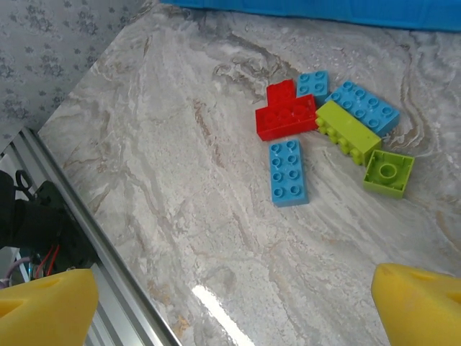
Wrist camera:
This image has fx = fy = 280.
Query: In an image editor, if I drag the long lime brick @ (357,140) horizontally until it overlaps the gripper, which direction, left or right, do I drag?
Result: left
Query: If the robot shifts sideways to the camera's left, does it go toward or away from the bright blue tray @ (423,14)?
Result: away from
